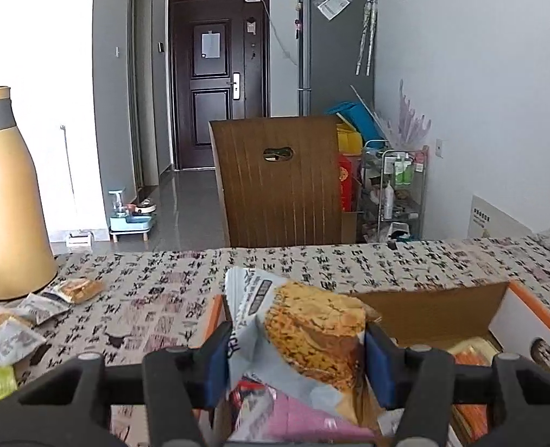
Tell me the distance from the camera to the table seen at <156, 287>. Give it in m.
Roughly 0.56 meters.
Any idea how far the spot at <506, 127> is from the spot at <319, 183> in m?
Roughly 0.73 meters.
So how far away from us is the spot at <506, 127> in this picture in m?
Roughly 1.26 meters.
From this vantage point, how far off is the spot at <184, 95> in m?
Roughly 4.51 meters.
Is the spot at <408, 299> nearer to the camera than the spot at <326, 213>, or the other way round?
The spot at <408, 299>.
Between the cracker packet seen at <303, 347> and the table seen at <156, 287>, how far is it in m?
Roughly 0.47 meters.
